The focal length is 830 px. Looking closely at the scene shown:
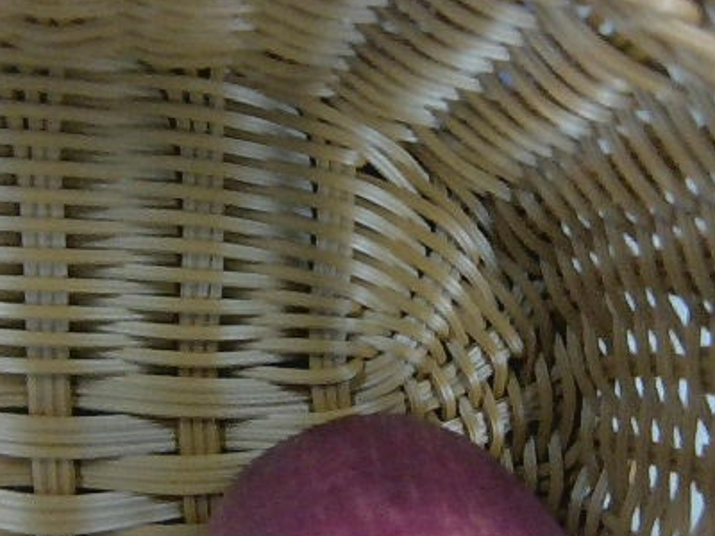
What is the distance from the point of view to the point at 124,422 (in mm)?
172

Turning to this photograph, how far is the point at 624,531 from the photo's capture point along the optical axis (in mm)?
186

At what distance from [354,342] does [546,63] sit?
0.232 ft

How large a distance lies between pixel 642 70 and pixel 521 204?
1.94 inches

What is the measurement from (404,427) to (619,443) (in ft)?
0.18

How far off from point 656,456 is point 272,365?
0.277 feet

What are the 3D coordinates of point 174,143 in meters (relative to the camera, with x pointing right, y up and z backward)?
(-0.037, 0.025, -0.167)

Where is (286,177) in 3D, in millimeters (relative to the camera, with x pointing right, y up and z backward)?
(-15, 19, -173)

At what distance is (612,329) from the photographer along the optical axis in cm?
18.0

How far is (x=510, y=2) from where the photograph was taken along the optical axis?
0.431 ft

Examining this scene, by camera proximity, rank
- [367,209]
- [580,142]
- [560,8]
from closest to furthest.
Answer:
[560,8]
[580,142]
[367,209]

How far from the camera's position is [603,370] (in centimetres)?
18.5

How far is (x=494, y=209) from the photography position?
18.3cm

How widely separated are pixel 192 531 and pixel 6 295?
0.06m

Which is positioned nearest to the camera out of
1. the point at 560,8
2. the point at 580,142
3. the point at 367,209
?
the point at 560,8

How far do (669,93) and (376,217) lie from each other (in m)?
0.07

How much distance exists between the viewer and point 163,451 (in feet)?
0.58

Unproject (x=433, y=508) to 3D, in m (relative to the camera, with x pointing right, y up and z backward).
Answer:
(0.012, -0.039, -0.135)

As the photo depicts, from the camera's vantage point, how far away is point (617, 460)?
186mm

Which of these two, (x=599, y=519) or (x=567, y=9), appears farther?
(x=599, y=519)

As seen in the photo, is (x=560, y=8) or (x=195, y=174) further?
(x=195, y=174)

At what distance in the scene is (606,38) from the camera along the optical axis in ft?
0.43

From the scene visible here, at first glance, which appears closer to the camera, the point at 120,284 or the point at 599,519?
the point at 120,284
